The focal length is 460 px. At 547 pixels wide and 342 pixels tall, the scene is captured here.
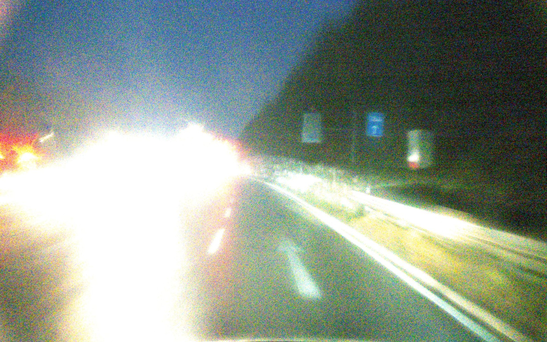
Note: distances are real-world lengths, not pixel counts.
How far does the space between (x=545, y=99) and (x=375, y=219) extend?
747 cm

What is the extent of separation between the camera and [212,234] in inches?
398

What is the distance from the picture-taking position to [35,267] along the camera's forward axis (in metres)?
6.89

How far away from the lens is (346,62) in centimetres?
1296

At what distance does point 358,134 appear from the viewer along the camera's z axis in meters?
13.2

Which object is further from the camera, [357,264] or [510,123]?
[510,123]

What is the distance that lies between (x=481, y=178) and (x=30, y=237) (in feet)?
33.0

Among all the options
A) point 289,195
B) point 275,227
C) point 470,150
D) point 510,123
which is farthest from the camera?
point 289,195

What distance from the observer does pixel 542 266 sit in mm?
4602

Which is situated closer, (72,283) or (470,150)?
(72,283)

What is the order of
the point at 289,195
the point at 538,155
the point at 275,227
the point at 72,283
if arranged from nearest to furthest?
the point at 72,283 → the point at 538,155 → the point at 275,227 → the point at 289,195

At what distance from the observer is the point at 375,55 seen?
42.4ft

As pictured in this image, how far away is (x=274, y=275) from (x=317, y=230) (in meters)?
4.84

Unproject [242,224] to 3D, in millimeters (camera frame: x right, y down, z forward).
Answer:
(-964, 1441, 12467)

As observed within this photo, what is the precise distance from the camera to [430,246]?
22.5ft

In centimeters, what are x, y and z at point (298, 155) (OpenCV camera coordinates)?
(214, -131, 4915)

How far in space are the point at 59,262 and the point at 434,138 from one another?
1457cm

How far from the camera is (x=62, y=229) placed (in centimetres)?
1094

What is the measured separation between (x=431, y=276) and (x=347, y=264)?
1376 millimetres

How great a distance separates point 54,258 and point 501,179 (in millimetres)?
8649

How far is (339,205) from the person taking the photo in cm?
1623

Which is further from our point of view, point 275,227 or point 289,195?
point 289,195

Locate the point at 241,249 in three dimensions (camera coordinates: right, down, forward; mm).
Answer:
(-680, 1447, 8608)
